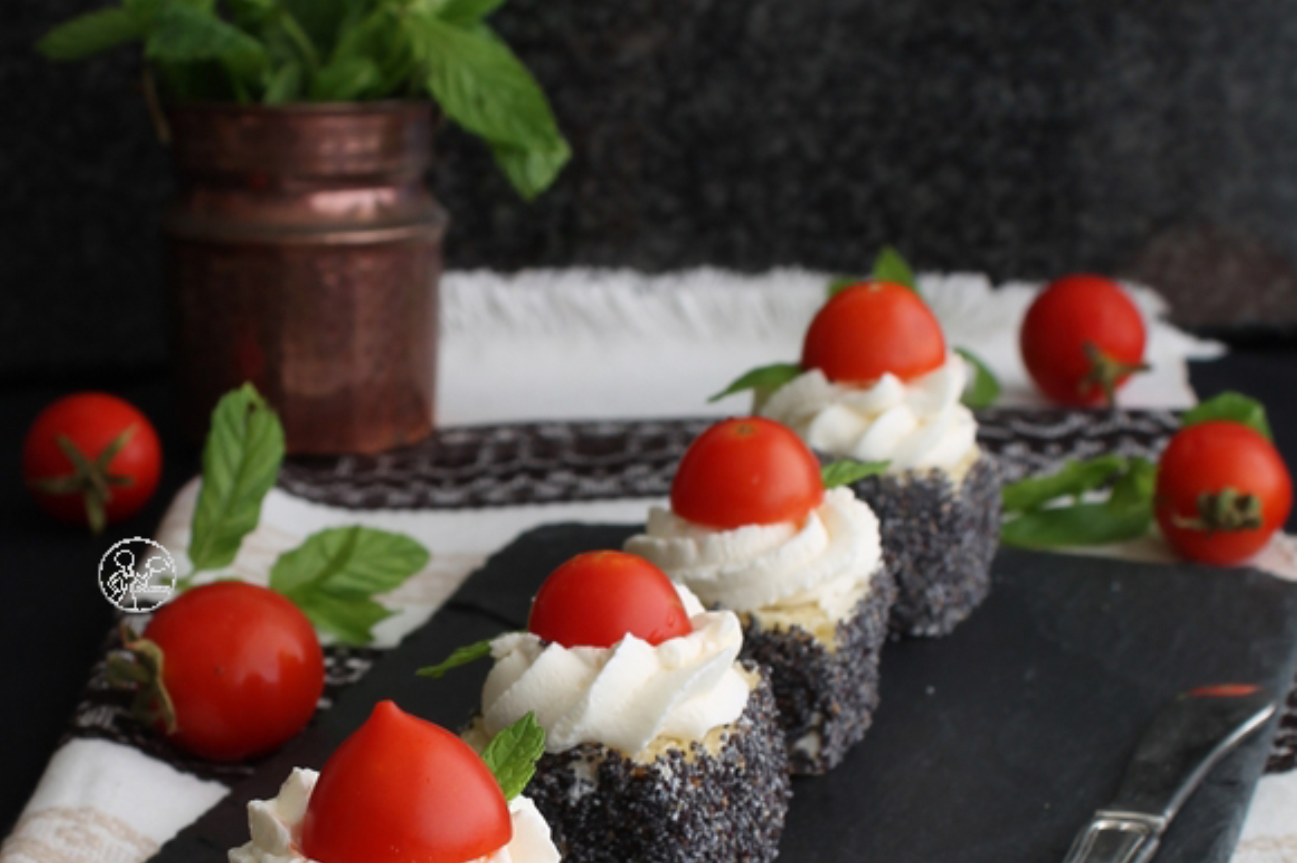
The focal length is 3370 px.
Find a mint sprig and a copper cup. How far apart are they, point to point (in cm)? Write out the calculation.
Mint sprig: pixel (352, 1), depth ≈ 79.6 cm
Copper cup: pixel (307, 267), depth ≈ 78.4 cm
Offset across the image ≈ 6.5 cm
Depth offset = 79.6 - 78.4 = 1.2 cm
Straight-line distance = sqrt(offset across the image^2 + depth offset^2) = sqrt(6.5^2 + 1.2^2) = 6.6 cm
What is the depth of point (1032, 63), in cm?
95.6
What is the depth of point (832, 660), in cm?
57.8
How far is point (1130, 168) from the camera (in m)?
0.97
